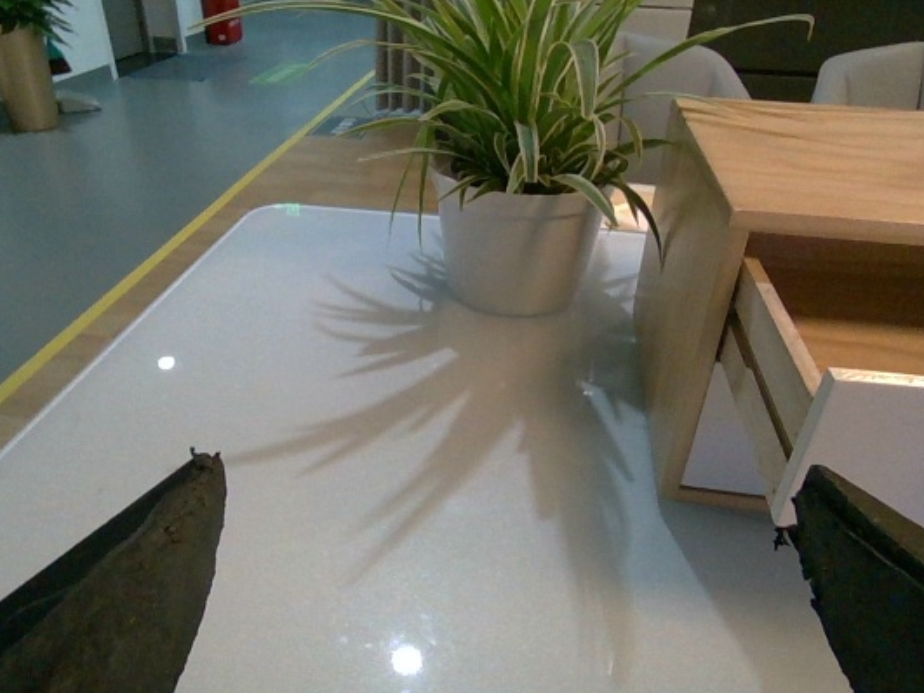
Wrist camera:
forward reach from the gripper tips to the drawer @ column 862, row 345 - 256 millimetres.
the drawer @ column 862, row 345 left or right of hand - Right.
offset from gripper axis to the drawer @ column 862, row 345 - 229 millimetres to the right; 129 millimetres down.
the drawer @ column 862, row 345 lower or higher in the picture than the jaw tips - Higher.
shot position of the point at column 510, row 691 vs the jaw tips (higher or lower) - Lower.
